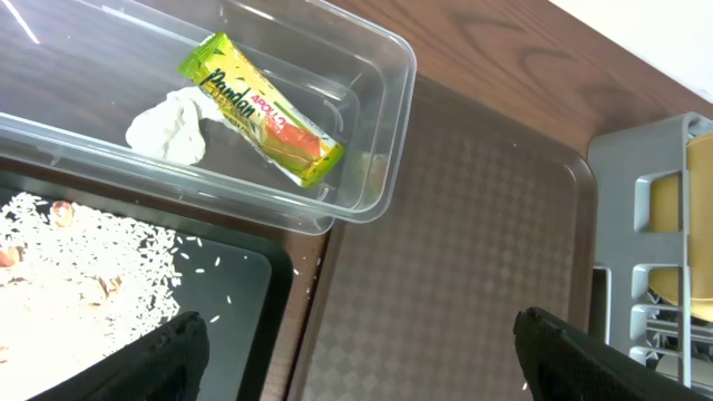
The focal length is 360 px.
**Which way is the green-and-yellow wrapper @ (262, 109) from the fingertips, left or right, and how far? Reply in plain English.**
Compared with the fingertips, the green-and-yellow wrapper @ (262, 109) sits off to the side by 7.7 centimetres to the left.

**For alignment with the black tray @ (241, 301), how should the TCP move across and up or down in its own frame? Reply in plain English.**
The in-plane displacement from the gripper axis to the black tray @ (241, 301) amounts to 9.2 centimetres to the left and 12.2 centimetres down.

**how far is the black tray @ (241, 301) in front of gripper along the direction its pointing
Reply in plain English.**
The black tray @ (241, 301) lies ahead of the gripper tips, along the gripper axis, by 14.8 centimetres.

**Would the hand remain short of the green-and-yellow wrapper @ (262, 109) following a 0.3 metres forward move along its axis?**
No

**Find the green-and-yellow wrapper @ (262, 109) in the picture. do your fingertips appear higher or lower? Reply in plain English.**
In the picture, the fingertips appear lower than the green-and-yellow wrapper @ (262, 109).

